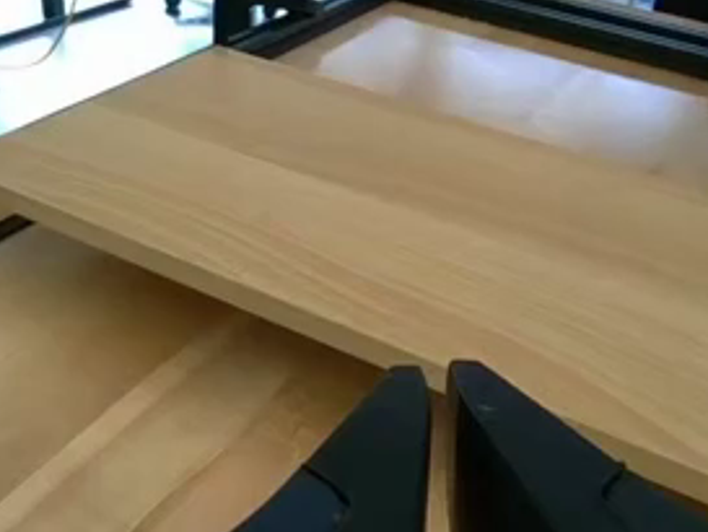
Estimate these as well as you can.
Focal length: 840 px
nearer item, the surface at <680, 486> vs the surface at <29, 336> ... surface at <680, 486>
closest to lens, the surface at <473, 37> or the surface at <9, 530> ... surface at <9, 530>
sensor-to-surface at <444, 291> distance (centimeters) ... 32.4
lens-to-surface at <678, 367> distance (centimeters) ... 30.0
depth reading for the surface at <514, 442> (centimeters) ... 8.1
